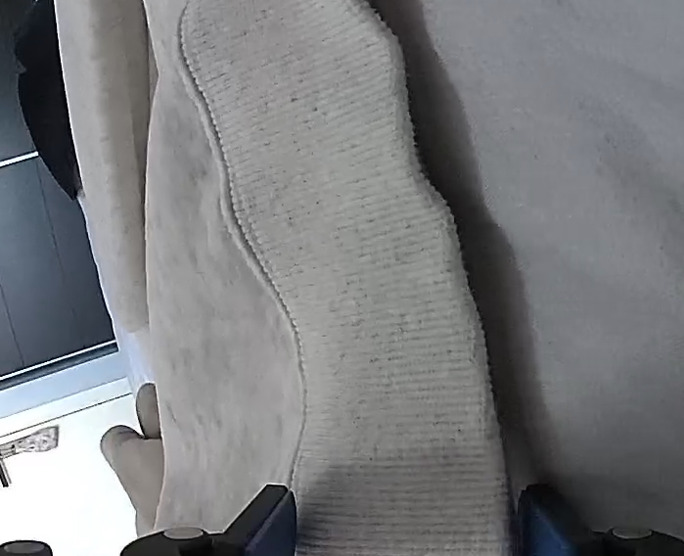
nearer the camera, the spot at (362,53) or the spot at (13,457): The spot at (362,53).
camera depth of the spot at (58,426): 2.497 meters.
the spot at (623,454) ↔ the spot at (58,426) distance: 2.667 meters.
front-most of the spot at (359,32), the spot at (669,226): The spot at (669,226).
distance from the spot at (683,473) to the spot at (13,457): 2.728 meters.
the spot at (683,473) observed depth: 0.106 meters.
